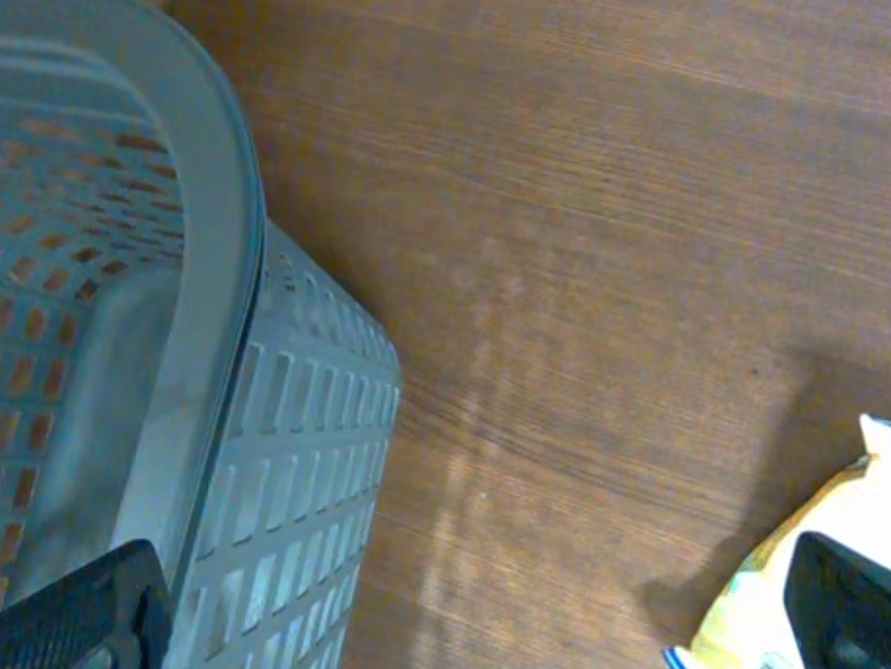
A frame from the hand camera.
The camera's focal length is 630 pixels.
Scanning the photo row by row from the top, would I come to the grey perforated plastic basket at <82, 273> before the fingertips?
Yes.
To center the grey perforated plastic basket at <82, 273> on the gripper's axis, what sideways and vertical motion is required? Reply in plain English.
The in-plane displacement from the gripper axis to the grey perforated plastic basket at <82, 273> amounts to 26.5 cm left and 6.5 cm down.
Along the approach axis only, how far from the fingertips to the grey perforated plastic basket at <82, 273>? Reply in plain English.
In the pointing direction, the distance still to close between the jaws and the grey perforated plastic basket at <82, 273> is 32.4 cm.
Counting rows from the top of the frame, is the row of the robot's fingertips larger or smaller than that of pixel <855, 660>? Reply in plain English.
The row number is smaller for the robot's fingertips.
